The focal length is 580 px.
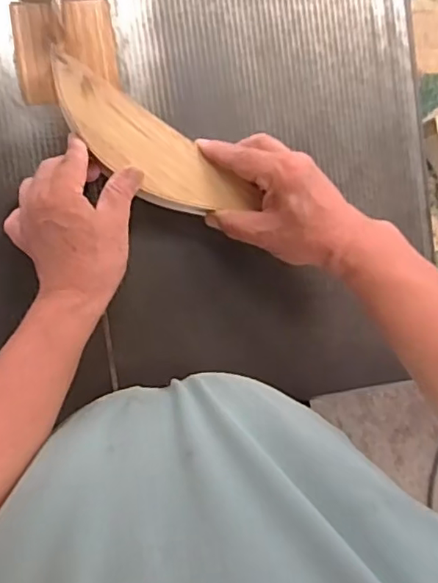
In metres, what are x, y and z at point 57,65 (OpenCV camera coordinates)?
(-0.130, -0.180, 0.465)

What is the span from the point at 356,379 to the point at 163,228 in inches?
9.41

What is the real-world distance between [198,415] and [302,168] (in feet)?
0.71

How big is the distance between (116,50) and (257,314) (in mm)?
269

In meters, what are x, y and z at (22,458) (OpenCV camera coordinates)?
(-0.130, 0.111, 0.365)

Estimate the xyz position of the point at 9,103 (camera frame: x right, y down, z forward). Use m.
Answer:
(-0.182, -0.162, 0.496)

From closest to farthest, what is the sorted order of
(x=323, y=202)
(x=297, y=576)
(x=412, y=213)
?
1. (x=297, y=576)
2. (x=323, y=202)
3. (x=412, y=213)

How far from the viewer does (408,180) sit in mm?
586

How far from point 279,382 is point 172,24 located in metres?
0.34

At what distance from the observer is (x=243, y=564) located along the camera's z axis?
0.788 ft

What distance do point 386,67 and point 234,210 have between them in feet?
0.76

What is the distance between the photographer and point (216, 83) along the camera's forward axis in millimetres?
543

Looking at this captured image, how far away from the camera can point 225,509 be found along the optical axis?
0.27m

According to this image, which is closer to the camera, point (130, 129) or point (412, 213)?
point (130, 129)

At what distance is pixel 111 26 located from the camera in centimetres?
51.7

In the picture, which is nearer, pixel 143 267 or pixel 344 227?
pixel 344 227

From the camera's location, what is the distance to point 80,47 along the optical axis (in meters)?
0.51

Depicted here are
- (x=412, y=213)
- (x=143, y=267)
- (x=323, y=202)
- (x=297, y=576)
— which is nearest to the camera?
(x=297, y=576)

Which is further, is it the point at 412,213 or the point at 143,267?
the point at 412,213

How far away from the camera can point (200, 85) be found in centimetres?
53.9

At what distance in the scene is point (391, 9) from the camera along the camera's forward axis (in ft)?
1.92

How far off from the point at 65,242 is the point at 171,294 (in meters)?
0.13

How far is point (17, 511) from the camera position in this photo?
30.0 centimetres
